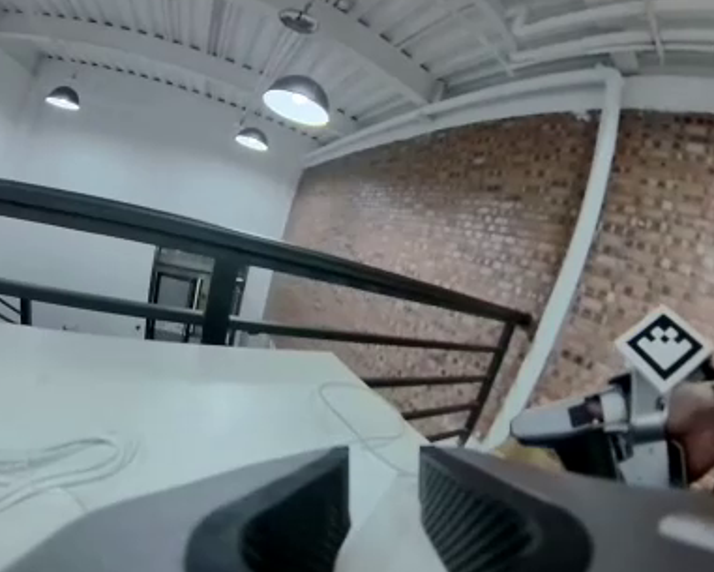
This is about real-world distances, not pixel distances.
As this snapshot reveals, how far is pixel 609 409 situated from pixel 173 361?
59.6 centimetres

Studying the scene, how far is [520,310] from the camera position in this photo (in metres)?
1.57

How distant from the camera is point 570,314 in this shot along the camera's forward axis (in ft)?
4.25

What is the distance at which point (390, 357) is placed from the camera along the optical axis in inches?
94.04

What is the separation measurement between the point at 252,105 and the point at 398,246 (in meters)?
3.64

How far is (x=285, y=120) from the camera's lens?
4.49m

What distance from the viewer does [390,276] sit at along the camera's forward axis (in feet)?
2.98

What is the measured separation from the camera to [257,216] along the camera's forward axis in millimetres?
4816

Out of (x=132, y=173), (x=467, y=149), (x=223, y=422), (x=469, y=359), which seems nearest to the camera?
(x=223, y=422)

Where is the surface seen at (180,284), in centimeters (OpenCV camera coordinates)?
(-319.9, -7.2, 468.9)

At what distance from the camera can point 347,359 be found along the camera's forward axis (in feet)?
9.50

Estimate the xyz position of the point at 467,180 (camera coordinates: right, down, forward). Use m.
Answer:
(0.856, -0.834, 2.064)

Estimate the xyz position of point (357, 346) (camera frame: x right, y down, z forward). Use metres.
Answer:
(-0.001, 0.609, 2.805)

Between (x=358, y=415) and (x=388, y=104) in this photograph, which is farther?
(x=388, y=104)

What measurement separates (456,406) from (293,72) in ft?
12.50

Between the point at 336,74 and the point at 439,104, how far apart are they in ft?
4.57

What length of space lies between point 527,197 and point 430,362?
136.2cm

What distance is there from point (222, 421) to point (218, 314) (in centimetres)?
38.5

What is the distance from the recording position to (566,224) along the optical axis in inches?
54.88

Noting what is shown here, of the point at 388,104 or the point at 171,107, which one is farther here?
the point at 171,107

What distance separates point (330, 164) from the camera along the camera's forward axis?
419.5 centimetres

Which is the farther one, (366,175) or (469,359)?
(366,175)

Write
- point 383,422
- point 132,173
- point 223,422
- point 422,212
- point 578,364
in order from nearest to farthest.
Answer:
point 223,422, point 383,422, point 578,364, point 422,212, point 132,173
